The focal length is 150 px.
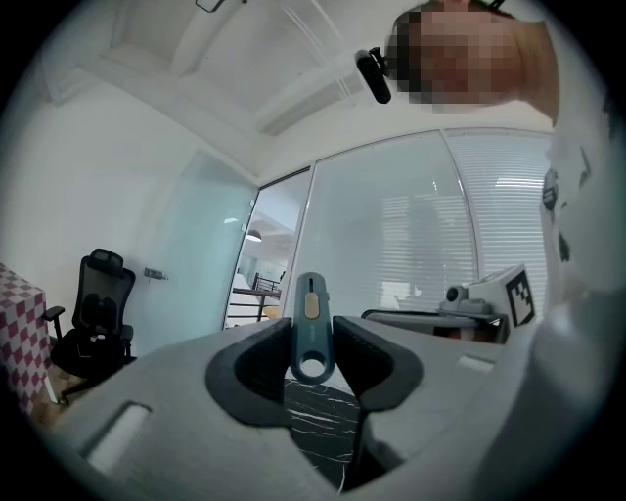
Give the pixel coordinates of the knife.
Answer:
[311,329]

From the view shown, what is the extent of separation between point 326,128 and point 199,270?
213.4 cm

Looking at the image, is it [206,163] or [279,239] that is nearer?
[206,163]

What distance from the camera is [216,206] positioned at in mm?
1466

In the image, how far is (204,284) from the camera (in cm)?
136.6

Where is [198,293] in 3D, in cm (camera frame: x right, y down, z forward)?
(-121.8, 46.6, 129.5)

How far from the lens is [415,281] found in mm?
639

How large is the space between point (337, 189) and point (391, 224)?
20.07 inches

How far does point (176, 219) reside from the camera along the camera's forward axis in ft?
3.685

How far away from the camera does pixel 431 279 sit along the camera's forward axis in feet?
1.958

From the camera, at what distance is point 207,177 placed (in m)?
1.347

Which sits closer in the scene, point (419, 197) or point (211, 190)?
point (419, 197)

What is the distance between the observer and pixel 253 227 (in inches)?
96.10

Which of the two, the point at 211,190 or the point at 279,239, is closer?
the point at 211,190

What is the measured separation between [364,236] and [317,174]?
0.780m

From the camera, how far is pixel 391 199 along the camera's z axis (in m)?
0.824

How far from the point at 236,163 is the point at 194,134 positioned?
0.636 m

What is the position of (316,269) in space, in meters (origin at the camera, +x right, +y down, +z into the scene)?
(0.020, 0.137, 0.976)
